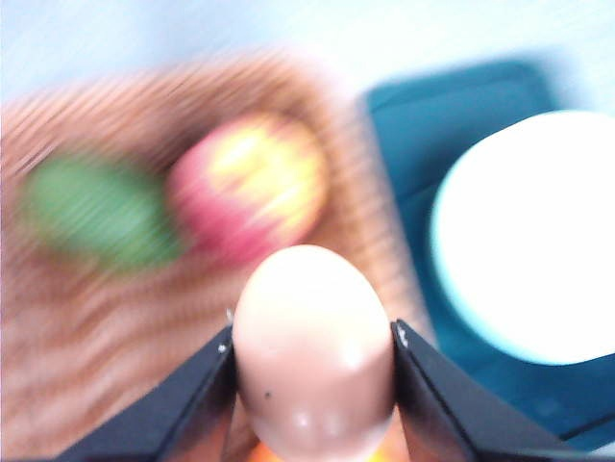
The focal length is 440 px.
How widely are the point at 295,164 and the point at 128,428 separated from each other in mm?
168

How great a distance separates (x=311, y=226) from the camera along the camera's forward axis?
0.260 metres

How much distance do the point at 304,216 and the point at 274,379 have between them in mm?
141

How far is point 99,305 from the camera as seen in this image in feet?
0.835

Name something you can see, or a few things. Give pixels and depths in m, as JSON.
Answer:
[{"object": "egg", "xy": [314, 349], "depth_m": 0.100}, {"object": "bowl", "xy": [533, 236], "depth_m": 0.293}]

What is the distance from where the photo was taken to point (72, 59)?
297 millimetres

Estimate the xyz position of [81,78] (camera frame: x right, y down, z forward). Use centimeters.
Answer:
(-16.0, -10.2, 29.4)

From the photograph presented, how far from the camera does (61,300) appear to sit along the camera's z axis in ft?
0.793

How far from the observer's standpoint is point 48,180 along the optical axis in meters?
0.214

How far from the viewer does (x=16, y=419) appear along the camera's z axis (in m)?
0.194

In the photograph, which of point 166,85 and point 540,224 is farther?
point 540,224

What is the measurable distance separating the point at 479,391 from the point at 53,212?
0.683 ft

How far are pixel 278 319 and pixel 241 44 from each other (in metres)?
0.268

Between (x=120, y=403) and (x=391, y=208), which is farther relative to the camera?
(x=391, y=208)

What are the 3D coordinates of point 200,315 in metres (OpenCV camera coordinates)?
(-0.071, 0.051, 0.261)

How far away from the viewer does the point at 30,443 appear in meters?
0.196

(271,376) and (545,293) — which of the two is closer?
(271,376)

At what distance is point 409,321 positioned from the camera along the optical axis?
0.284 metres
